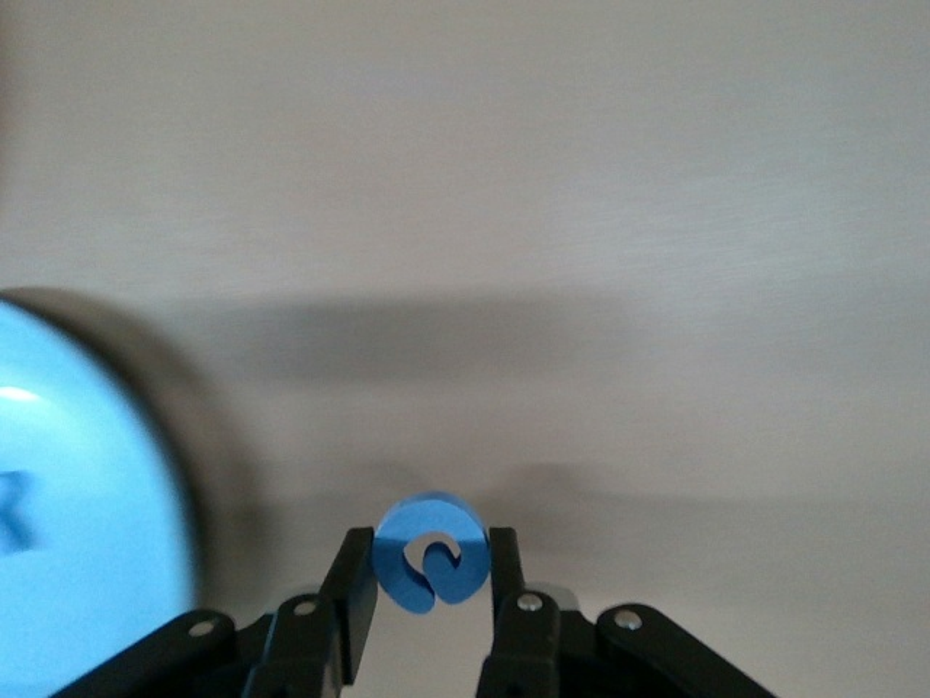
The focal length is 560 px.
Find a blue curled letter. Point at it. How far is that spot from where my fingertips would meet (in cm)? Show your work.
Where the fingertips would meet: at (431, 556), depth ≈ 16.4 cm
Blue curled letter: at (451, 578), depth ≈ 14.4 cm
Forward = object depth − fingertip depth = 14.4 − 16.4 = -2.0 cm
Right of the fingertips ≈ 0.6 cm
Down from the fingertips ≈ -0.1 cm
Distance = √(forward² + right² + down²) = √((-2.0)² + 0.6² + (-0.1)²) = 2.1 cm
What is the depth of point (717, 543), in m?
0.18
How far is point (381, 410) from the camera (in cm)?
19.3
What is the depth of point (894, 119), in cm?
16.5
